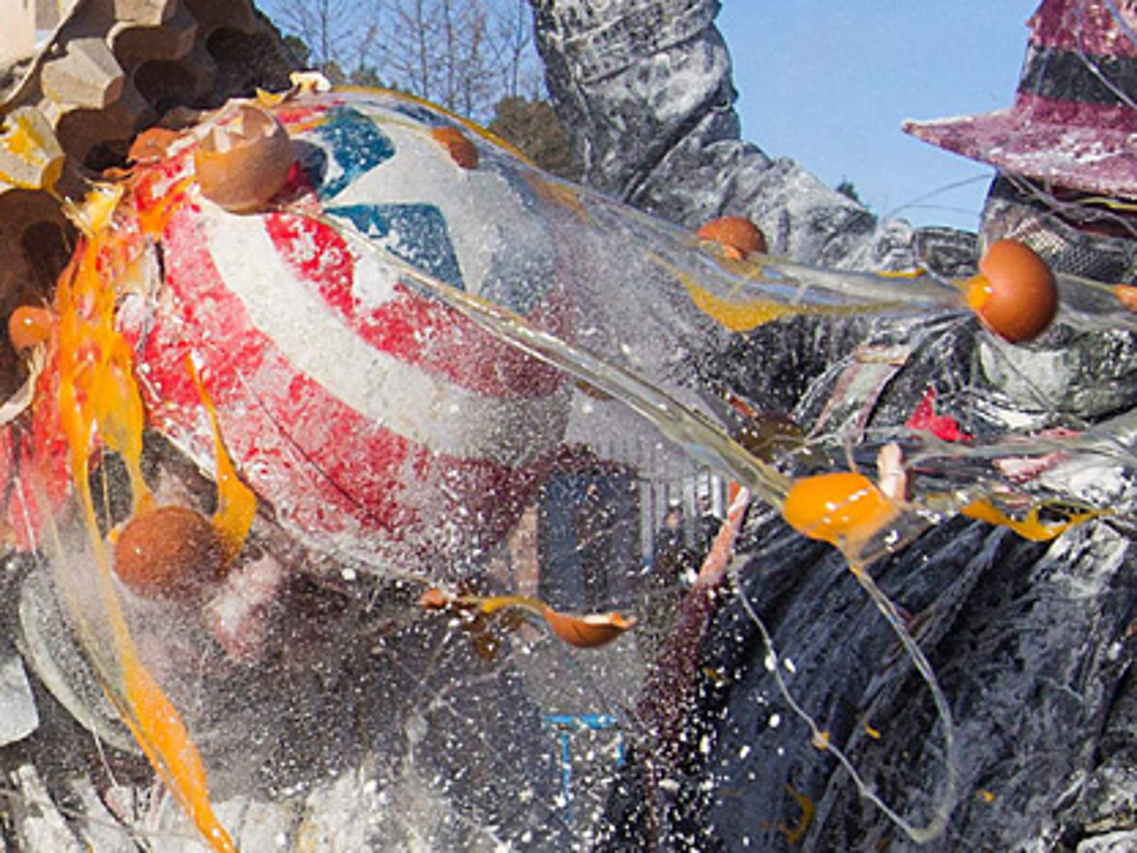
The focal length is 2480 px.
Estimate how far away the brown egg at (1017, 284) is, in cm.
184.6
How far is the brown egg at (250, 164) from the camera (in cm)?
163.1
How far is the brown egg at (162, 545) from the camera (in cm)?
167.8
